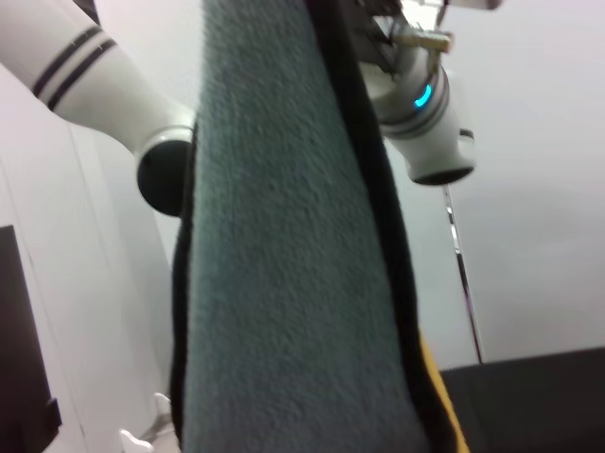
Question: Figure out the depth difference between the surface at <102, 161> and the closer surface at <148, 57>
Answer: 177 centimetres.

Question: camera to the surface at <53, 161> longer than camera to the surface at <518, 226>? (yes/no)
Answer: Yes.

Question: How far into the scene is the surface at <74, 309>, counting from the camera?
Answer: 223 centimetres.

